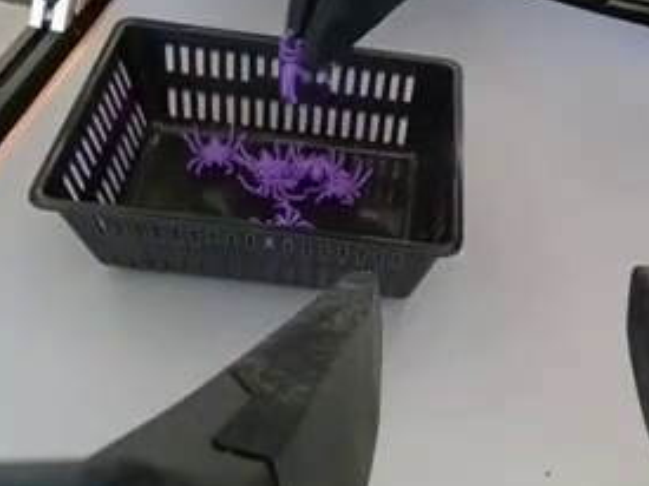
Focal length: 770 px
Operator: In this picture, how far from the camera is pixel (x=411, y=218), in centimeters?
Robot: 34 cm
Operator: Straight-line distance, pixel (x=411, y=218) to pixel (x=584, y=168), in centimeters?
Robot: 9 cm
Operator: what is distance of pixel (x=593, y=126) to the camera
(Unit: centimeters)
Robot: 38 cm
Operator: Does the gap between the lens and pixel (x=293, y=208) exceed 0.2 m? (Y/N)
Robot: Y
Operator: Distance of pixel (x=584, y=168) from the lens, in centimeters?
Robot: 37 cm
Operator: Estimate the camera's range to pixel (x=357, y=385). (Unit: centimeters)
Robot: 9 cm
